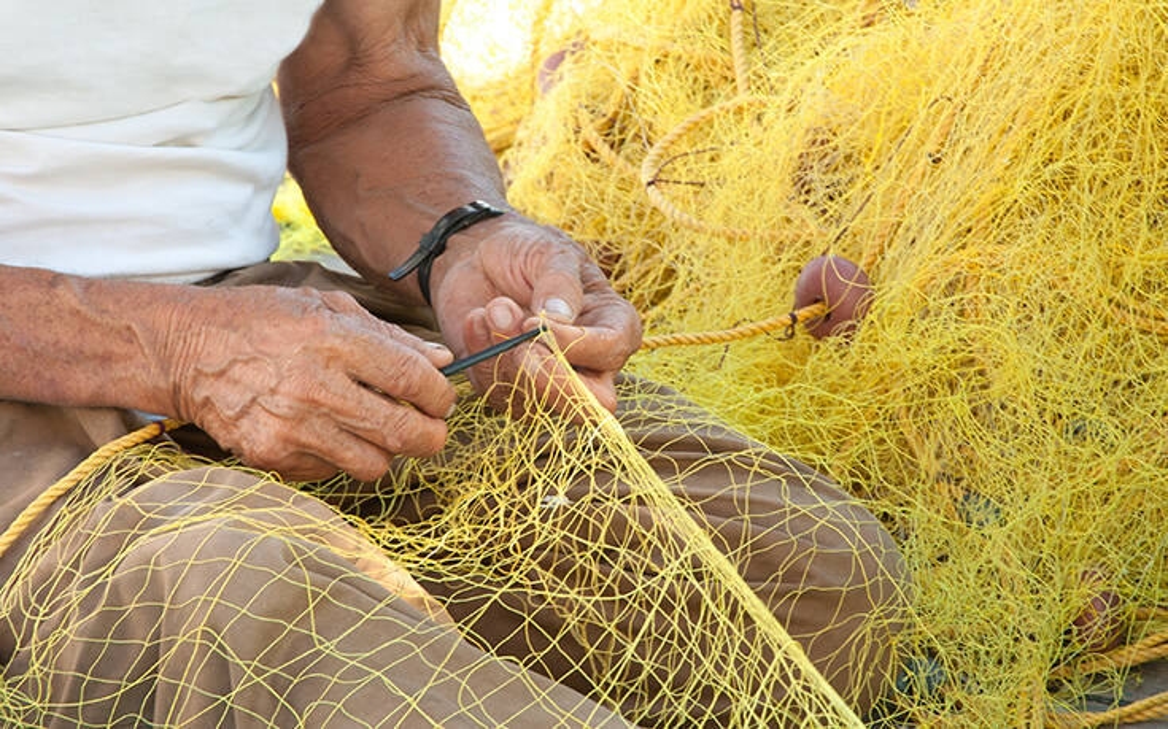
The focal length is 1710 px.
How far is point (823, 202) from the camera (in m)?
0.925
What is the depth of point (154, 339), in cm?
65.4
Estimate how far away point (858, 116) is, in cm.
91.3
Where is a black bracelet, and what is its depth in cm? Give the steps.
Location: (439, 242)
Edges: (391, 280), (483, 202)
Size in pixels = √((483 − 391)² + (280 − 202)²) = 121 px
Physical size ≈ 5.5 cm
Depth = focal length × physical size / size in pixels = 1710 × 5.5 / 121 = 77.7 cm
